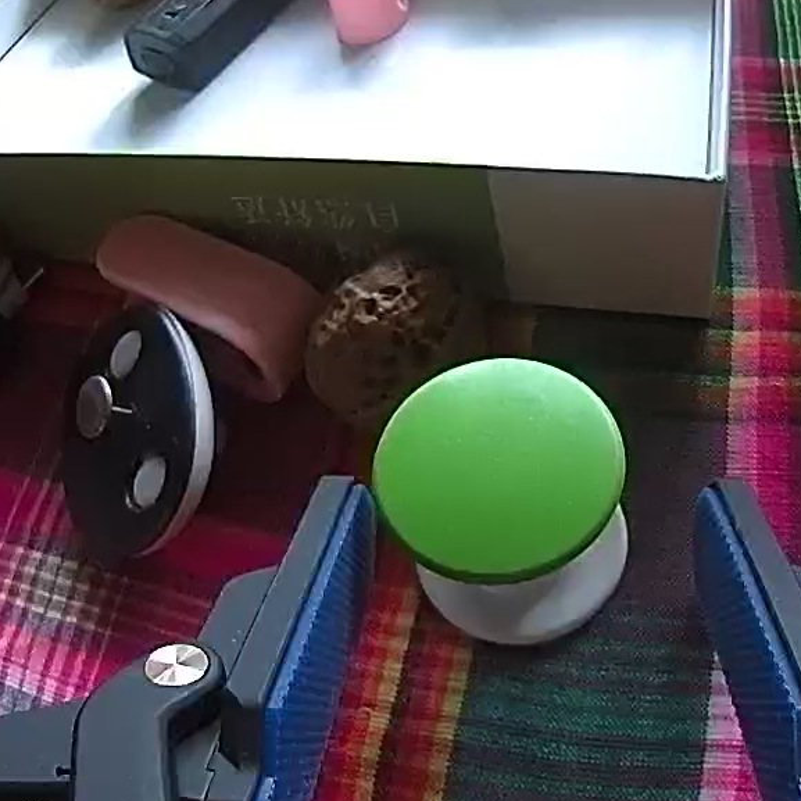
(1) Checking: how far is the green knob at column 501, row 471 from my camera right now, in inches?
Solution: 4 in
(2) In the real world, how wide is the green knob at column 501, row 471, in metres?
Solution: 0.03 m
